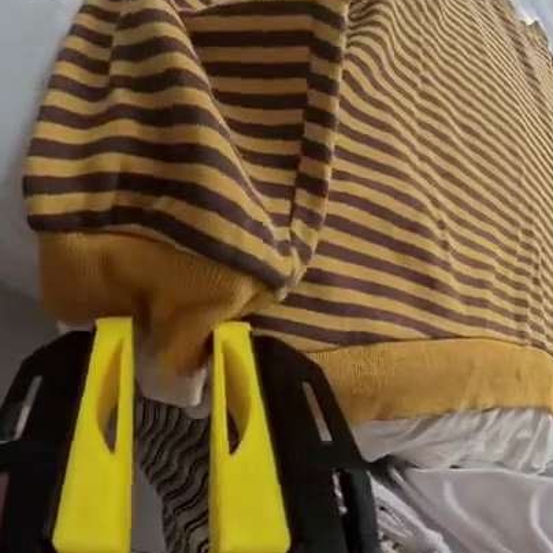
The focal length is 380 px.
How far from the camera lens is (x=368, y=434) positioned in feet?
0.816

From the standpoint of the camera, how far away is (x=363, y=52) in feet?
0.765

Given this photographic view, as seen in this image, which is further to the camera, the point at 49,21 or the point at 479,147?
the point at 479,147

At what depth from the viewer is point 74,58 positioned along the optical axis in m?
0.141

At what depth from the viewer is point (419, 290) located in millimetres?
241

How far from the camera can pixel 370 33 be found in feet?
0.783

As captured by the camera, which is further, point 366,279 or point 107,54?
point 366,279

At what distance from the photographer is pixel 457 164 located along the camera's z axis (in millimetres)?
289

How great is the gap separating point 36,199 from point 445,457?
34.9 cm

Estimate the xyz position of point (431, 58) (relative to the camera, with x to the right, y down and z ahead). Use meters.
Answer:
(0.136, -0.179, 0.288)

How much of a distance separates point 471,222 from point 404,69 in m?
0.124

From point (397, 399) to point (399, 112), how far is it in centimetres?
18.4

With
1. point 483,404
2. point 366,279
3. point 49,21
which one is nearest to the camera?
point 49,21

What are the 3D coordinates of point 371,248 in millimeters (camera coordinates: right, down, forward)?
(55, -17, 225)

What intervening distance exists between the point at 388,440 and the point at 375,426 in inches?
1.11

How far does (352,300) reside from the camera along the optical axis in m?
0.210

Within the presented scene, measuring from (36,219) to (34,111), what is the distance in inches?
2.20

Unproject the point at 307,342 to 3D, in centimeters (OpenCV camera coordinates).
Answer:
(1.6, 3.3, 19.4)

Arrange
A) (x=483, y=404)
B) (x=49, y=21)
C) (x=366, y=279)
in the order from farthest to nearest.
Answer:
(x=483, y=404) > (x=366, y=279) > (x=49, y=21)

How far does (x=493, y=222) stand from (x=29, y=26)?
0.353m

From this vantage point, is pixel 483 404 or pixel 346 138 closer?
pixel 346 138

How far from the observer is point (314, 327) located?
196mm

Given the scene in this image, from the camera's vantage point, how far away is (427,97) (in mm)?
279
